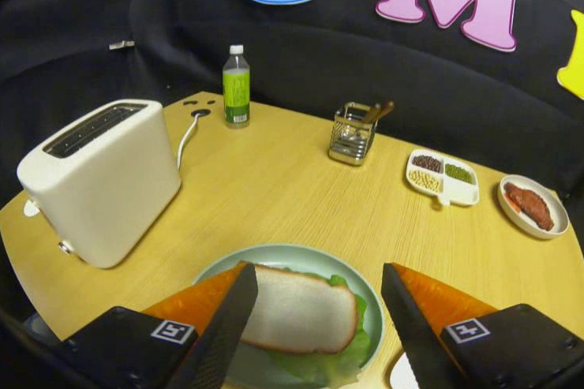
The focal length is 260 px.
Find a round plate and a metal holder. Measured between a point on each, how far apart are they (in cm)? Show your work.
Round plate: at (320, 263), depth ≈ 28.0 cm
Metal holder: at (351, 141), depth ≈ 50.0 cm
Gap across the image ≈ 19.5 cm
Depth gap = 50.0 - 28.0 = 22.0 cm
Distance = √(gap across the image² + depth gap²) = √(19.5² + 22.0²) = 29.4 cm
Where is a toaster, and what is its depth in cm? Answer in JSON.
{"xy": [119, 165], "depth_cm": 21.8}
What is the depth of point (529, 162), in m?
0.603
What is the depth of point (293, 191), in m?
0.422
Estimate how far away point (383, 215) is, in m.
0.404
